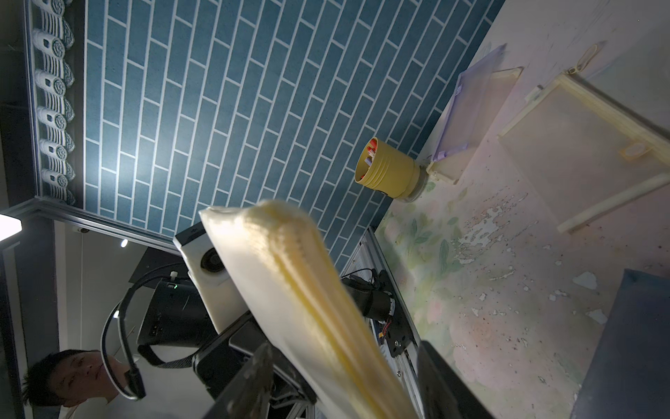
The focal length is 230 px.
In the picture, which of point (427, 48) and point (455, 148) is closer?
point (455, 148)

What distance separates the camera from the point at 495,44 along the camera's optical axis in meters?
0.526

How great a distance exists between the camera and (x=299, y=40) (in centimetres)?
56.1

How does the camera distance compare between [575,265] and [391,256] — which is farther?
[391,256]

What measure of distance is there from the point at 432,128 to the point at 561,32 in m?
0.324

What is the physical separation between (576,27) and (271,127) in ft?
2.038

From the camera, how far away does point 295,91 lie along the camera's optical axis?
0.611m

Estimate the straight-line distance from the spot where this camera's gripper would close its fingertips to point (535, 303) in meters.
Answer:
0.330

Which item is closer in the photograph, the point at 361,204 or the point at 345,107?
the point at 345,107

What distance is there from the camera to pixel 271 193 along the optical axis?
0.732 m

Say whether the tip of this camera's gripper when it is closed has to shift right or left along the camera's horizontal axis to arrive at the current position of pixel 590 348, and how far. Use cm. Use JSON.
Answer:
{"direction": "right", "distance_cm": 26.3}

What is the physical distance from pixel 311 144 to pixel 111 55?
0.485 metres

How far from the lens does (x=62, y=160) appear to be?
0.626 m

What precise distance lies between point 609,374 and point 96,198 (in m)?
1.086

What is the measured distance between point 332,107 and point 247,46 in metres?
0.237

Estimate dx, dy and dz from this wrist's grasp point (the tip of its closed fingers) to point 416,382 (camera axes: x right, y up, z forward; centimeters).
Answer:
(14.3, -23.1, 33.5)

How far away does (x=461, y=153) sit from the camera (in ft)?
1.676

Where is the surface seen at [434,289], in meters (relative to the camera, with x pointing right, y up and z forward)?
(0.191, -0.133, 0.462)

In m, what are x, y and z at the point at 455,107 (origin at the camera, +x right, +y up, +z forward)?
(0.285, 0.246, 0.567)

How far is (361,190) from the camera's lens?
29.96 inches

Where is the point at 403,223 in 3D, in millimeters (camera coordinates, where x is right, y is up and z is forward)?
(179, -18, 637)

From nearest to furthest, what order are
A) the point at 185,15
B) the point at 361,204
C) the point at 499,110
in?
1. the point at 499,110
2. the point at 185,15
3. the point at 361,204

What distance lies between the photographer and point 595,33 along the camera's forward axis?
34.0cm

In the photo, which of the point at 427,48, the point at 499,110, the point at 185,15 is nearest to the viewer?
the point at 499,110

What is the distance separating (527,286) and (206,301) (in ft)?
1.249

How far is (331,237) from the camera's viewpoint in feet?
2.731

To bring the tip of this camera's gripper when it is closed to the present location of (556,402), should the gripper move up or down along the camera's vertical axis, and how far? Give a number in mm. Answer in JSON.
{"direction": "down", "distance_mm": 137}
